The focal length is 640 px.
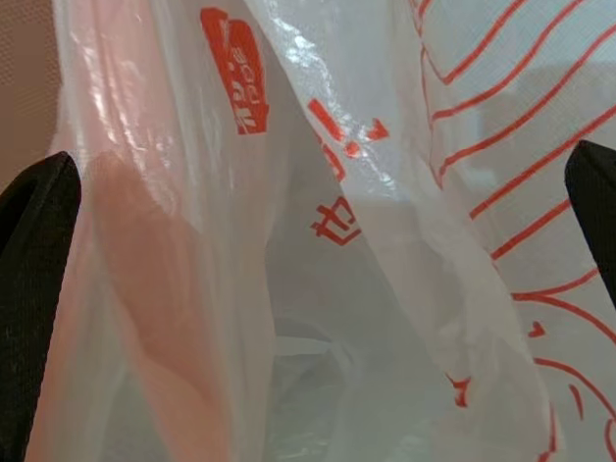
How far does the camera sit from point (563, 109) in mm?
213

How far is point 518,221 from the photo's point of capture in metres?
0.219

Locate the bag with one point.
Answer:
(520,81)

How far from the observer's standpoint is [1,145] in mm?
194

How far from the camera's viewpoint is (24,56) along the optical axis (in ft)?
0.615

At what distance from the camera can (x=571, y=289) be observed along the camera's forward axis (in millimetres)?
217
